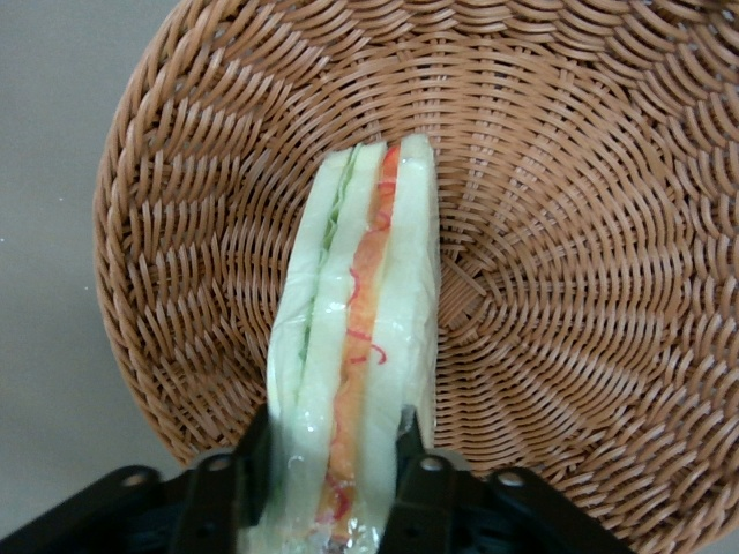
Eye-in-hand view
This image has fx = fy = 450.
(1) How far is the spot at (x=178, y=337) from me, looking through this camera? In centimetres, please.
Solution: 21.5cm
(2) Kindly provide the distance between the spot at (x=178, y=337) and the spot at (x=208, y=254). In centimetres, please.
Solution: 4.2cm
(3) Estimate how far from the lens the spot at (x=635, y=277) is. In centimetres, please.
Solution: 19.6cm
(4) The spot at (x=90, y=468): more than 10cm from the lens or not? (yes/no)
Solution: yes
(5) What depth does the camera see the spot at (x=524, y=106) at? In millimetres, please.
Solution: 184mm
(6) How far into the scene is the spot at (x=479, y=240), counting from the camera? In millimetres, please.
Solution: 203mm
